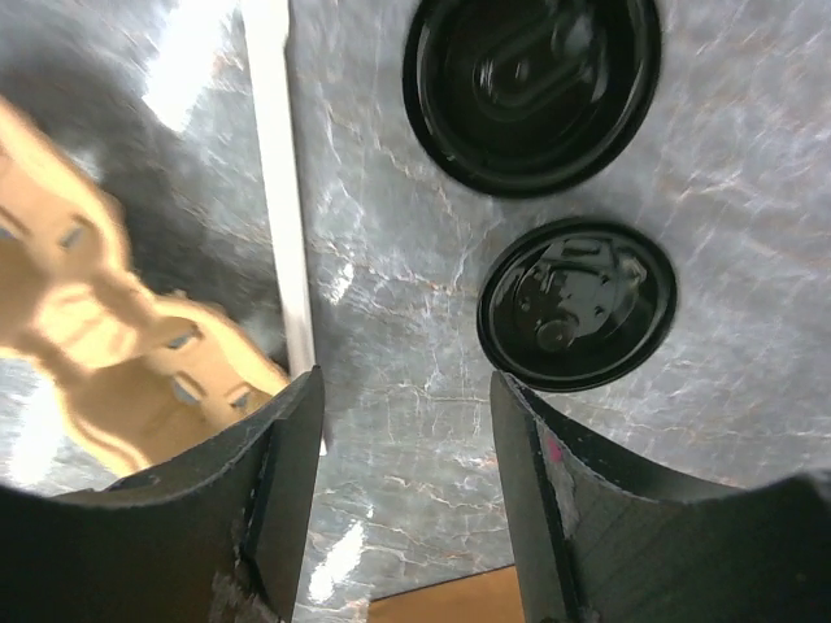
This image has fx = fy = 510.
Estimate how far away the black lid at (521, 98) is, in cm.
18.2
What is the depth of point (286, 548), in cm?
10.3
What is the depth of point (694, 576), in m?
0.049
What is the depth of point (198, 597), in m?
0.066
